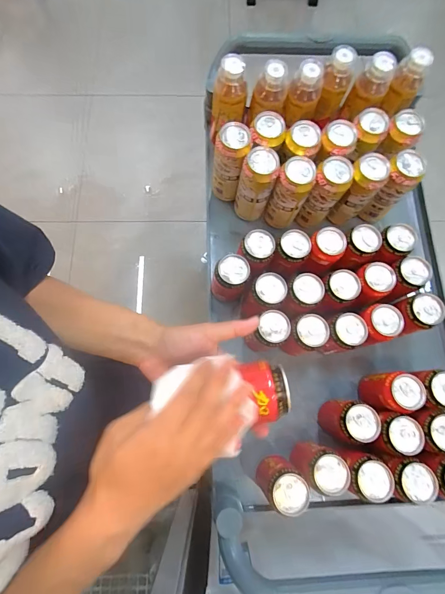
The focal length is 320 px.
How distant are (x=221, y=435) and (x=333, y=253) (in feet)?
1.286

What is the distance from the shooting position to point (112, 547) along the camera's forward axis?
277mm

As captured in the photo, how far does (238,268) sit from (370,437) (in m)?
0.334

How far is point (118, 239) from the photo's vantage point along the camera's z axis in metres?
1.677

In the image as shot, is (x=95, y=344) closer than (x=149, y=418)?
No

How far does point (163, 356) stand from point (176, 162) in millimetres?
1572

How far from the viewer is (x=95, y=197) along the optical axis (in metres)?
1.768

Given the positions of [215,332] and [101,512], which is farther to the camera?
[215,332]

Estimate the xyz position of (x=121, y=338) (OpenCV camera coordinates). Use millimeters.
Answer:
(-119, 49, 377)

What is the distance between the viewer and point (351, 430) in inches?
19.58

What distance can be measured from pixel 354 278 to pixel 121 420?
1.420ft

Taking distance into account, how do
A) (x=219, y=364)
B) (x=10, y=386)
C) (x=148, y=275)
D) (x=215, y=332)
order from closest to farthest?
(x=10, y=386) → (x=219, y=364) → (x=215, y=332) → (x=148, y=275)

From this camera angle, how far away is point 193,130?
1.620m

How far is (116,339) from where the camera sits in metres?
0.379

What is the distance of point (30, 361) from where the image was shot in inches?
11.09

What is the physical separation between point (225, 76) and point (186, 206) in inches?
46.28

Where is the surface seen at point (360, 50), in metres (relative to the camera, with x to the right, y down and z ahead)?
(0.273, -0.485, 0.630)

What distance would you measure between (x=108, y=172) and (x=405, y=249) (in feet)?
5.379

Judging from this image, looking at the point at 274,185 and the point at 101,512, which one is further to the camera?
the point at 274,185

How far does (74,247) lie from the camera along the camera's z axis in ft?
5.518

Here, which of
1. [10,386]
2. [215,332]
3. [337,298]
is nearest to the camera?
[10,386]

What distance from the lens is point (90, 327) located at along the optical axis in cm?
38.4

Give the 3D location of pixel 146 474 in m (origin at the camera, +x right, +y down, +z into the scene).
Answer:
(-0.065, 0.152, 0.274)
